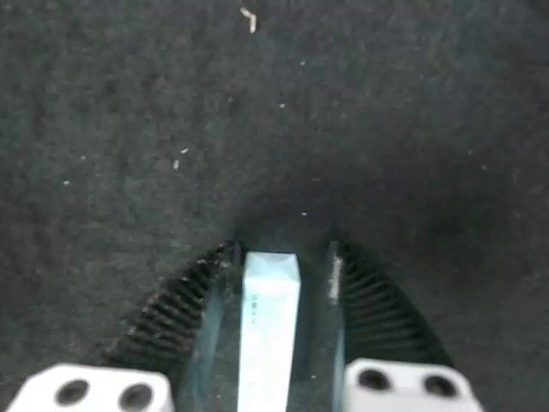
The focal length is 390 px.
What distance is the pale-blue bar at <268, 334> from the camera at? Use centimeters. around 11.6 cm
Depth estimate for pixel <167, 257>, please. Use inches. around 4.8 in
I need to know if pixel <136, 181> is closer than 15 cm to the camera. yes
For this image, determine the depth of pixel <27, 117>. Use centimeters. around 10.5 cm
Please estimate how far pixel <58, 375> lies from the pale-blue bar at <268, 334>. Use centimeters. around 5.8 cm
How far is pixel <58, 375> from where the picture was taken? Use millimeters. around 77 mm
